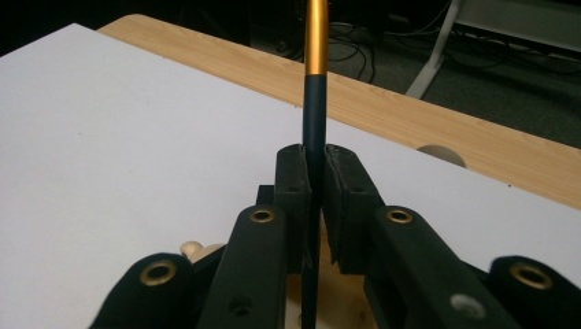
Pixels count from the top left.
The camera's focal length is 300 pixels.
[request] I want to know how far the surface at (506, 33) is from the camera. (in m) Digits only.
[reply] 1.240
[request] what depth is the surface at (391, 177) at
(in m) Digits only.
[reply] 0.251
[request] Could you tell me how far apart the surface at (566, 272) and the surface at (467, 99) really are in m? Digits only.
[reply] 1.394
[request] Is the distance from the camera to the surface at (539, 199) greater than the distance to the surface at (467, 99)? (yes/no)
[reply] No
[request] Let me know the depth of the surface at (514, 244). (in m) Digits only.
[reply] 0.209
[request] What's the distance to the surface at (165, 232) from the camera position in m? Digits only.
[reply] 0.227
